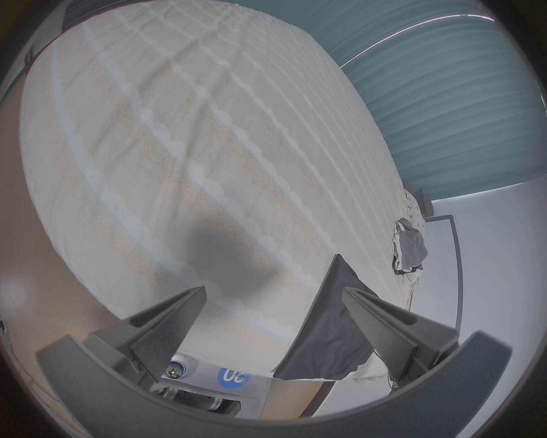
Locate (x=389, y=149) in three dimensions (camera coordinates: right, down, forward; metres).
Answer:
(1.192, -0.710, 1.182)

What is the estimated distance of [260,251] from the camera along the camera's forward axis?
161mm

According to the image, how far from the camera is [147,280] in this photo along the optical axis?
0.094 meters

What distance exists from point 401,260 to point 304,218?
592 mm

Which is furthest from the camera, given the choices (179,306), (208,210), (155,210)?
(208,210)

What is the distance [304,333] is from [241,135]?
27.2 centimetres

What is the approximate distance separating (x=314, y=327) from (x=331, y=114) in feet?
1.566

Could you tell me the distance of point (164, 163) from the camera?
0.113 metres

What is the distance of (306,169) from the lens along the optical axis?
23.0 centimetres

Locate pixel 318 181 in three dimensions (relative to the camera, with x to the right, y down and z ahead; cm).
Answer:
(7.6, -6.4, 24.3)

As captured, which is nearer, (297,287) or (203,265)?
(203,265)

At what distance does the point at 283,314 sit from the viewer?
16.5 cm

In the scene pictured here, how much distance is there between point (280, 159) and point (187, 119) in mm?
128

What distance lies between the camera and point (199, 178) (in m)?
0.132

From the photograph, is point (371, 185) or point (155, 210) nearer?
point (155, 210)

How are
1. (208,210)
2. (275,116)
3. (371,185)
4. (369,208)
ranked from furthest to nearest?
(371,185)
(369,208)
(275,116)
(208,210)

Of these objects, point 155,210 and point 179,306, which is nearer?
point 179,306

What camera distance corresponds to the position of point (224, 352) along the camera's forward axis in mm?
118

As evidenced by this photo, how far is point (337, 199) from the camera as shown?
0.273 meters

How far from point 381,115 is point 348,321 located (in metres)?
1.637

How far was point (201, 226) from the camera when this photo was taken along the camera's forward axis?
128 millimetres

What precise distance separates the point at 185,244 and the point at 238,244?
2.00 inches

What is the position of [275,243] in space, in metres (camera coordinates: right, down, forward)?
(0.003, 0.029, 0.175)
